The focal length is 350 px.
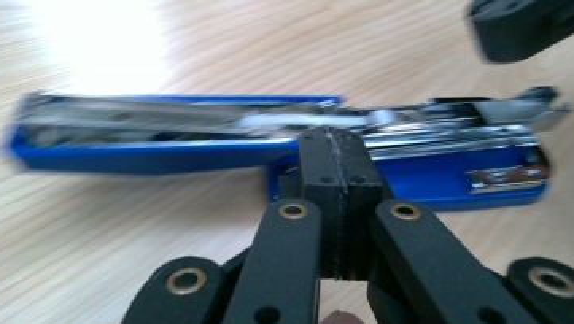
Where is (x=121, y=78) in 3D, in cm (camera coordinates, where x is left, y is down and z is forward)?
(8.4, -4.3, 17.5)

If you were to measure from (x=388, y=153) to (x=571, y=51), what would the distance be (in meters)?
0.220

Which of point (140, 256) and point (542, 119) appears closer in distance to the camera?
point (140, 256)

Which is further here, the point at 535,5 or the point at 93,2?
the point at 93,2

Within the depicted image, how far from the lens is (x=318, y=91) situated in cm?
18.9

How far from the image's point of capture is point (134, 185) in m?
0.141

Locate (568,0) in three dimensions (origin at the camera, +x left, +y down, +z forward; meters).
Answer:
(-0.081, -0.046, 0.096)

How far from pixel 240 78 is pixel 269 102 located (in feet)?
0.203

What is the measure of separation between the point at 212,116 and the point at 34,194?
77mm

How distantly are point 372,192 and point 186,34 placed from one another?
181 mm

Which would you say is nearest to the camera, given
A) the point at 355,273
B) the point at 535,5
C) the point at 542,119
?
the point at 355,273

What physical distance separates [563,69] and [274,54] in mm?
203

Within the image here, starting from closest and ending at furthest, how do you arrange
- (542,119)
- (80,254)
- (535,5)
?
(535,5) → (80,254) → (542,119)

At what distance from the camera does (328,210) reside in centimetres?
6.2

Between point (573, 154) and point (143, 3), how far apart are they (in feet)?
0.879

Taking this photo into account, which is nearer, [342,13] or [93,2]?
[93,2]

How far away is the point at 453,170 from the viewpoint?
152 mm

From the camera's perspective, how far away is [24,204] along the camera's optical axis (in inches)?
5.13

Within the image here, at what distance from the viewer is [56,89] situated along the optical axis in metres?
0.165

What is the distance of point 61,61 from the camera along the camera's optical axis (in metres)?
0.177

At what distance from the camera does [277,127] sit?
0.126 meters

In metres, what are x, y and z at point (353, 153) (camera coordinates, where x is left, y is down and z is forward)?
(-0.014, -0.002, 0.074)

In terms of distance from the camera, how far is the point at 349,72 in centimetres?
20.2
